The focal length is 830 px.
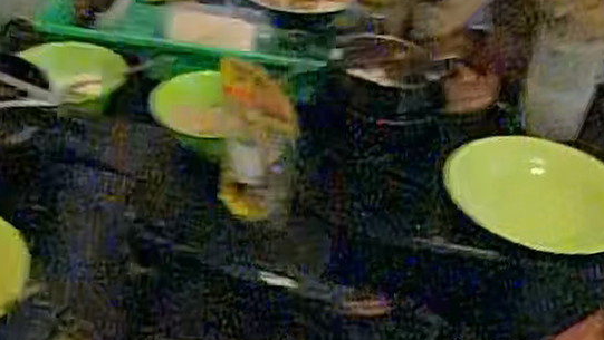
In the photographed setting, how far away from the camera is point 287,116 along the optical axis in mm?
1048

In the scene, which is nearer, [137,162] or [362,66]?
[137,162]

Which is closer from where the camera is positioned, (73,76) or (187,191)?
(187,191)

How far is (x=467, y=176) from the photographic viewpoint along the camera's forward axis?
100.3 cm

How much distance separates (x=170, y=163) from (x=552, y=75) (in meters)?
0.54

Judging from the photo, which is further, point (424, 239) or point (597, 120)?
point (597, 120)

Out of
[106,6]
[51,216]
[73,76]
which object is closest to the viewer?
[51,216]

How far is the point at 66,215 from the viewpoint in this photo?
843 millimetres

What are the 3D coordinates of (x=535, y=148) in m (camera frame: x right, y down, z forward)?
(0.290, -0.028, 1.041)

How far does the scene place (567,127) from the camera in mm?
1160

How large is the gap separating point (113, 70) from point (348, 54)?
12.60 inches

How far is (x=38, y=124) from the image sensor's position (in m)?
0.80

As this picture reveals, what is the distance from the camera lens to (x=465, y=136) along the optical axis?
1.14 metres

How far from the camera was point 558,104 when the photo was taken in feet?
3.75

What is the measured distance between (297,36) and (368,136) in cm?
18.3

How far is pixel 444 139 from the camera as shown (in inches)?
44.07

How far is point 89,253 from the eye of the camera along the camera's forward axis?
861 millimetres

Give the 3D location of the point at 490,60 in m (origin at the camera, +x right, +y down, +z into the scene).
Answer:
(0.251, -0.146, 1.098)

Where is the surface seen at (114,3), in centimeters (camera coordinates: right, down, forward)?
(-27.9, -24.7, 120.5)

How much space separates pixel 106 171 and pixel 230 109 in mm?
239

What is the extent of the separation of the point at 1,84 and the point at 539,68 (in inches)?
27.10

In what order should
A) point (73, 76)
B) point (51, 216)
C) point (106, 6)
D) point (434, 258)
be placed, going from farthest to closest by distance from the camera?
1. point (106, 6)
2. point (73, 76)
3. point (434, 258)
4. point (51, 216)

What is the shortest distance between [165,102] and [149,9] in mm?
235
